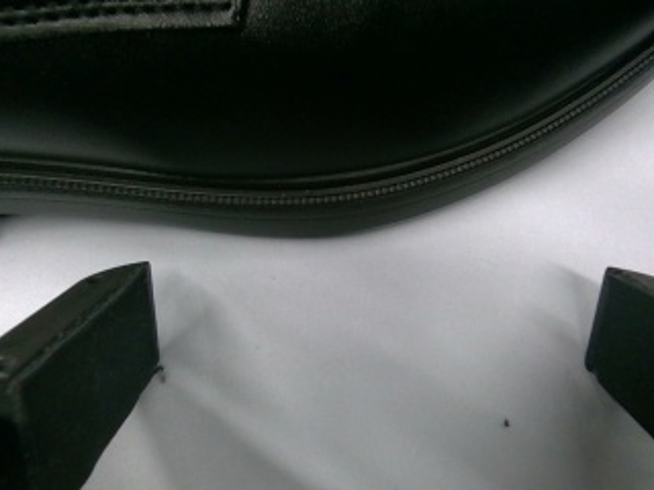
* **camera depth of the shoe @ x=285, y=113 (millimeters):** 94
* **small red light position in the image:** no small red light in view
